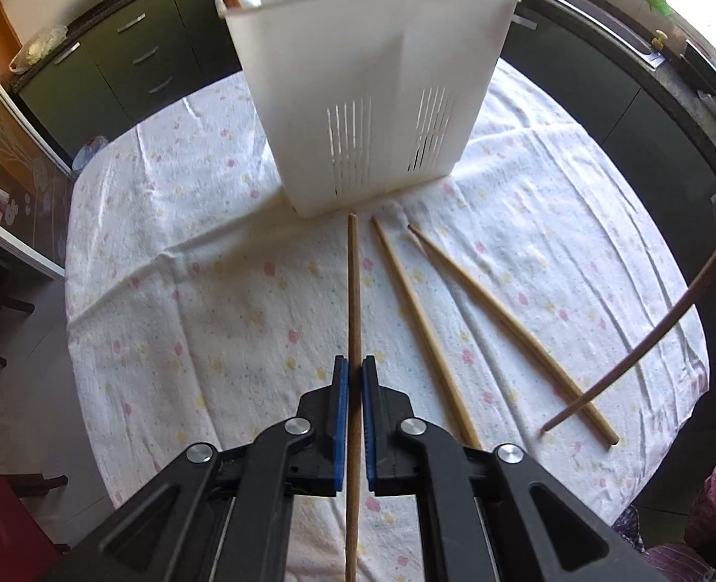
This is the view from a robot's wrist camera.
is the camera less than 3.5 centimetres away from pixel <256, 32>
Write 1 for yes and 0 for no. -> 0
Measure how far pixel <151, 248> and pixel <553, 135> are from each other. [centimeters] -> Approximately 40.4 centimetres
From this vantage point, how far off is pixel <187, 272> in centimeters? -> Approximately 20.7 centimetres
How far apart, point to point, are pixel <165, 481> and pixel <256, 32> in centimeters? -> Approximately 14.2 centimetres
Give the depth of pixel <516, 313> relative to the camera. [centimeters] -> Approximately 19.7 centimetres
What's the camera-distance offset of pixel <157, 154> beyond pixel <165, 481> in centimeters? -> Approximately 20.1 centimetres
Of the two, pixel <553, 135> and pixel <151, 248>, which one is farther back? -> Pixel <553, 135>
